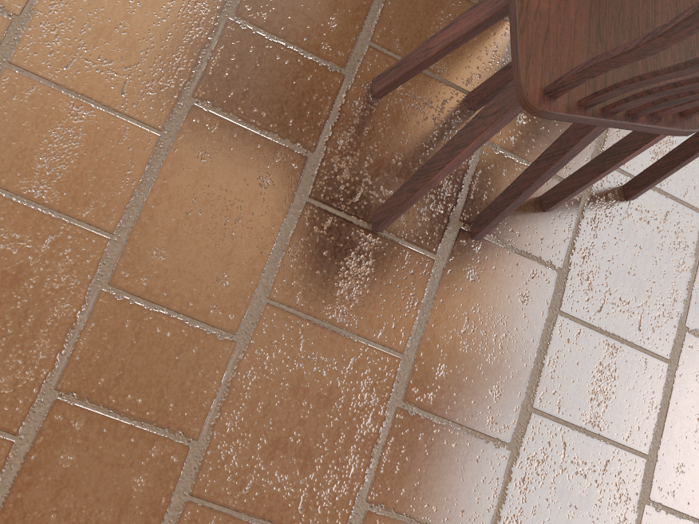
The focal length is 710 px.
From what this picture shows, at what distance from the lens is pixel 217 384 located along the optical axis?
1.77m

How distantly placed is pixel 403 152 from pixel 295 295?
53 centimetres

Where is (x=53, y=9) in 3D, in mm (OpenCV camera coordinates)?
(-758, -646, 1822)

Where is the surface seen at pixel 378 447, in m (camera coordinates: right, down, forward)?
(0.08, 0.49, 1.86)

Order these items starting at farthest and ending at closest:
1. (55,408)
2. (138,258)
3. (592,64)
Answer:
(138,258) → (55,408) → (592,64)

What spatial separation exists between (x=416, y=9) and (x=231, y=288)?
102 centimetres

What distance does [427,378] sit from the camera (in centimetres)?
193

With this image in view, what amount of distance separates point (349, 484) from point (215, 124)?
101cm

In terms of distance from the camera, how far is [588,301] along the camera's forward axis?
2.13 m

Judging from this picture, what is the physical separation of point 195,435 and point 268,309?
0.36 metres

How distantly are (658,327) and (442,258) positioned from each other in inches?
29.3

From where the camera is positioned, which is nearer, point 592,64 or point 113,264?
point 592,64

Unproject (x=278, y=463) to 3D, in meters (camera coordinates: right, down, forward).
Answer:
(-0.18, 0.51, 1.78)

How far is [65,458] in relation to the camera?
164 centimetres

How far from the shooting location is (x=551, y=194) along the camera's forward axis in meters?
2.09

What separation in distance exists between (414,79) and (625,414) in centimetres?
117

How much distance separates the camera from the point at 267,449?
1779mm

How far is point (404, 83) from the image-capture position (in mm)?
2079

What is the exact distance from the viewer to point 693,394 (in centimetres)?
217

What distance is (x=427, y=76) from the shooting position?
2105mm

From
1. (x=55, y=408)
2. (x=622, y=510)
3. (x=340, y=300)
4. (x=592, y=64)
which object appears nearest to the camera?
(x=592, y=64)

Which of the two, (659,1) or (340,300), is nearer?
(659,1)

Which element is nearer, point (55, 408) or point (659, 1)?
point (659, 1)
